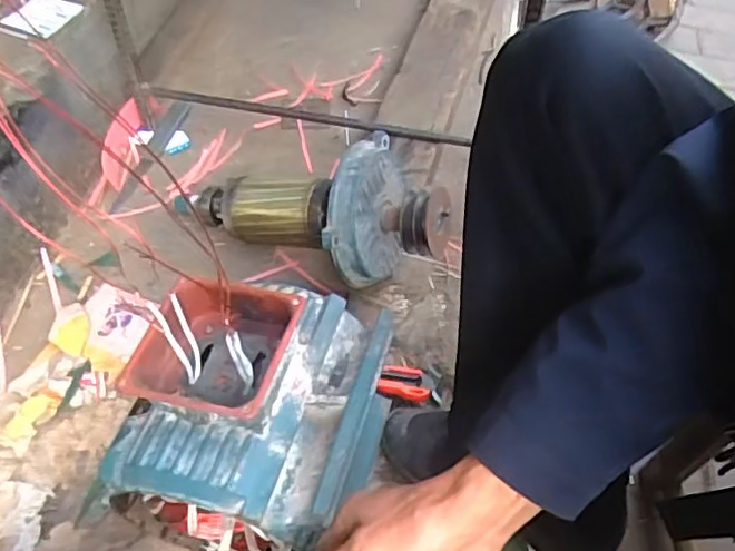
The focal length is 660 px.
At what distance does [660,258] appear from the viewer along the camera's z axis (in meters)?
0.36

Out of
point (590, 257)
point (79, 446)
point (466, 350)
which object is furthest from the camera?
point (79, 446)

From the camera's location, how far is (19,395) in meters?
0.71

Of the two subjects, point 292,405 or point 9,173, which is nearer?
point 292,405

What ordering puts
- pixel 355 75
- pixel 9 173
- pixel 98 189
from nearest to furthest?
1. pixel 9 173
2. pixel 98 189
3. pixel 355 75

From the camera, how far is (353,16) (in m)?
1.22

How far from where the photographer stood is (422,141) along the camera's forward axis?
872 millimetres

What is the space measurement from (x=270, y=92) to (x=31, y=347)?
1.698ft

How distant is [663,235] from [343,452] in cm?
26.3

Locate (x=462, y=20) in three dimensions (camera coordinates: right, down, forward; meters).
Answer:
(0.157, -0.418, 1.084)

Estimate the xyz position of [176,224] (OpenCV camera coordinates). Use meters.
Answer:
(-0.245, -0.066, 0.880)

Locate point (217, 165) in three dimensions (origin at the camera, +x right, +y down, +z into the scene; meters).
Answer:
(-0.207, -0.154, 0.947)

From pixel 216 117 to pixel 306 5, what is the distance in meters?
0.36

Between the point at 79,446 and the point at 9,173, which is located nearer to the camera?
the point at 79,446

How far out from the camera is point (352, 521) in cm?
42.7

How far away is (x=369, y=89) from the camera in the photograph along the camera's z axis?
3.474 ft

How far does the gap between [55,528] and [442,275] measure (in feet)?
1.60

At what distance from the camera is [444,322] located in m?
0.78

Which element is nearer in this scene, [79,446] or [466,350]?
[466,350]

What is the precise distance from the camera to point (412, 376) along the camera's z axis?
73.4cm

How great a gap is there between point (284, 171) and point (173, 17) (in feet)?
1.17

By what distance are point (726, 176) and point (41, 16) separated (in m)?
0.83

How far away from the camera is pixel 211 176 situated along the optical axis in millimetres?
935
